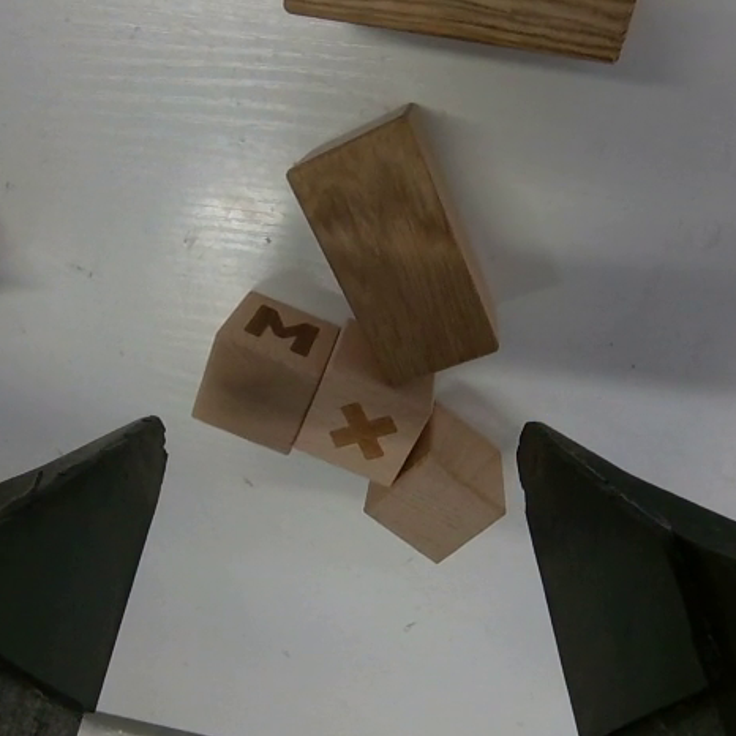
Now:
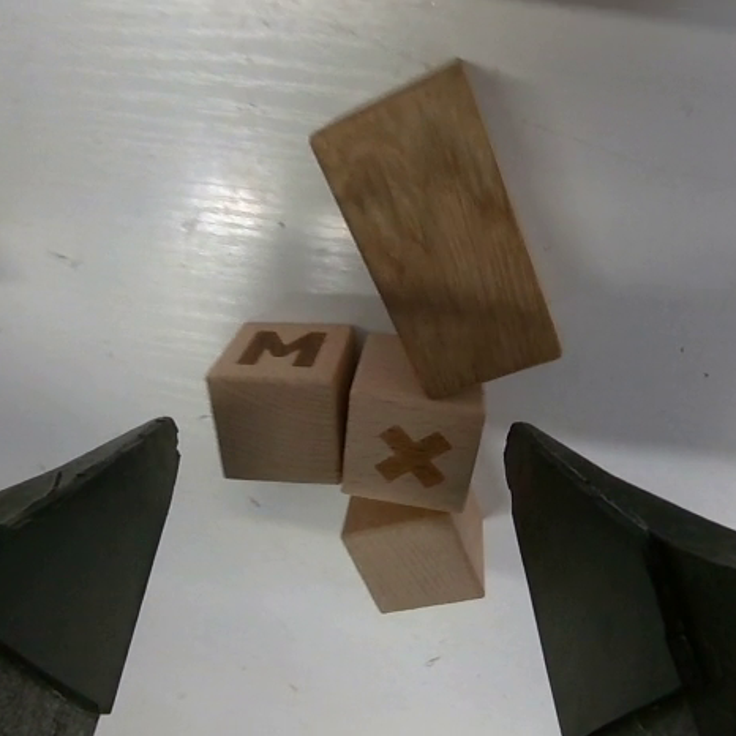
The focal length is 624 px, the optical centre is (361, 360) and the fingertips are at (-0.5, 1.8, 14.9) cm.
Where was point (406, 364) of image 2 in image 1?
[370, 354]
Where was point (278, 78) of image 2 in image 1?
[263, 118]
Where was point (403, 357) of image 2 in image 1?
[368, 349]
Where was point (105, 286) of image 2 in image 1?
[116, 293]
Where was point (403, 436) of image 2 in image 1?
[360, 413]
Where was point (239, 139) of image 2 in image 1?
[231, 169]
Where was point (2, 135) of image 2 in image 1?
[30, 165]
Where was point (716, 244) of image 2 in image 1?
[633, 254]
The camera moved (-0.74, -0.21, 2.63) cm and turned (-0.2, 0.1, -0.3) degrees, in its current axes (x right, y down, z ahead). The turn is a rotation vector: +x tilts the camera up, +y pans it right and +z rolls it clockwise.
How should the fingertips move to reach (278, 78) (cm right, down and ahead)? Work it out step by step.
Same point in image 1: (263, 118)
Lens distortion: small
With the camera's turn undone = (263, 118) rotated by (0.2, -0.1, 0.3) degrees = (263, 115)
Shift in y = 115 - 78 = 37 px
Pixels from centre = 115 - 360 = -245 px
Depth = (focal length * move down - pixels from centre * move ahead) / shift = (624 * (-0.21) - (-245) * 2.63) / 37 = (-131.04 - (-644.35)) / 37 = 513.31 / 37 = 13.9 cm
Right of the camera = (x - centre x) * depth / focal length = (278 - 361) * 13.9 / 624 = -1.8 cm
Down from the camera = (y - centre y) * depth / focal length = (78 - 360) * 13.9 / 624 = -6.3 cm
Offset = (right, down, depth) - fingertips = (-1.8, -6.3, 13.9) - (-0.5, 1.8, 14.9) = (-1.3, -8.1, -1.0) cm
Would the fingertips close on that exact spot? no
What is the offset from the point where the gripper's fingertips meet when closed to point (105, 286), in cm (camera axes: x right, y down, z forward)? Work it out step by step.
Same point in image 1: (116, 293)
Lens distortion: small, but the shift is too small to rely on once the turn is undone
Depth ~ 16.6 cm
Right of the camera = (x - centre x) * depth / focal length = (105 - 361) * 16.6 / 624 = -6.8 cm
Down from the camera = (y - centre y) * depth / focal length = (286 - 360) * 16.6 / 624 = -2.0 cm
Offset = (right, down, depth) - fingertips = (-6.8, -2.0, 16.6) - (-0.5, 1.8, 14.9) = (-6.3, -3.8, 1.7) cm
Would the fingertips close on that exact spot? no
